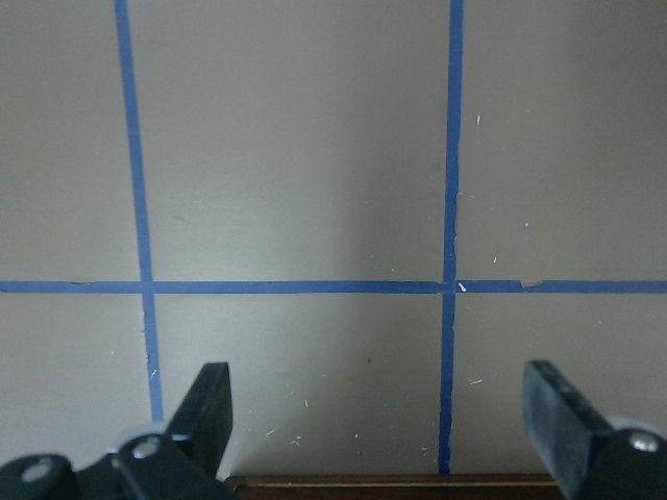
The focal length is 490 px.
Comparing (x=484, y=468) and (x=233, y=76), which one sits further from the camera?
(x=484, y=468)

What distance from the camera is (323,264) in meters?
0.379

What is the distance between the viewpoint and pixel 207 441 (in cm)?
12.1

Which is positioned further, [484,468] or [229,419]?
[484,468]

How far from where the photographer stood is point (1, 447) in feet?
1.392

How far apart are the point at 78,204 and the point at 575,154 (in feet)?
1.249

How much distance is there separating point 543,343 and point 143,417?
33.3 cm

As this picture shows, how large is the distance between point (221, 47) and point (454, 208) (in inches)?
8.26

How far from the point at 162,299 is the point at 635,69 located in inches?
15.47

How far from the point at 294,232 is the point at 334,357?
10.5cm

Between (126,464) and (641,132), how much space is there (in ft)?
1.260

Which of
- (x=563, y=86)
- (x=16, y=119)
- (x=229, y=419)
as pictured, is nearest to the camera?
(x=229, y=419)

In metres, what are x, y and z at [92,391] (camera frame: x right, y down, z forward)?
(-0.210, 0.120, 0.409)

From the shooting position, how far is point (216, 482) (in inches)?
3.19

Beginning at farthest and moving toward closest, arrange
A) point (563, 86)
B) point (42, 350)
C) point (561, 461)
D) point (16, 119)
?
point (42, 350) → point (16, 119) → point (563, 86) → point (561, 461)

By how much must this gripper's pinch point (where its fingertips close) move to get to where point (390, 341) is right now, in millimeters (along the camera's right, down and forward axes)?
(27, 35, 227)

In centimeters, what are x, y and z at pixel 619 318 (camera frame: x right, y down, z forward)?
(21.3, 5.3, 37.2)

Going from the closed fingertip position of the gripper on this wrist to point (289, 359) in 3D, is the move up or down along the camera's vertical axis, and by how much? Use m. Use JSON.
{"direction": "down", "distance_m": 0.051}

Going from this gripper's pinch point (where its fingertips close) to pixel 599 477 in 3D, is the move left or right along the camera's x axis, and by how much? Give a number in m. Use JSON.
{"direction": "right", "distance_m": 0.032}

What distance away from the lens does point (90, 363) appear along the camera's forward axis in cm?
40.5

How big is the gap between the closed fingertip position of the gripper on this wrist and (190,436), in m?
0.068

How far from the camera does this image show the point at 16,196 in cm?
38.6

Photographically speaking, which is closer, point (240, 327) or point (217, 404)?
point (217, 404)

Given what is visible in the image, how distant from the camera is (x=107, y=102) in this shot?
0.369m

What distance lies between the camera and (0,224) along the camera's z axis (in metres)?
0.390

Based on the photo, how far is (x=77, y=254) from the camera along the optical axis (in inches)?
15.38

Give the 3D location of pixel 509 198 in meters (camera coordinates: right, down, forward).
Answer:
(0.125, -0.037, 0.363)
